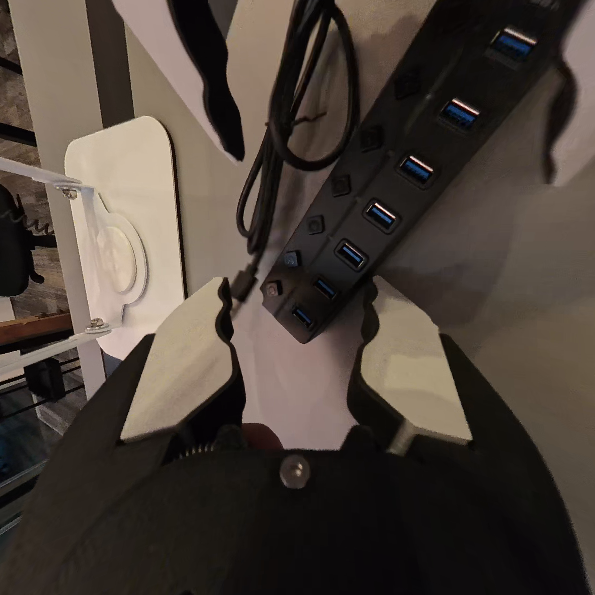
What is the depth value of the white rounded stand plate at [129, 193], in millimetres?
219 mm
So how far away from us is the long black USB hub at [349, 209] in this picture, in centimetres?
11.8 cm
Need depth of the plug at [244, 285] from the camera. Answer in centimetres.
17.4 cm
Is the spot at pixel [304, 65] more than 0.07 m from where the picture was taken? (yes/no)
Yes
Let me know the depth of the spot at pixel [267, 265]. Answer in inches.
6.8 in
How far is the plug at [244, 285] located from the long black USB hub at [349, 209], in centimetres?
8.9 cm
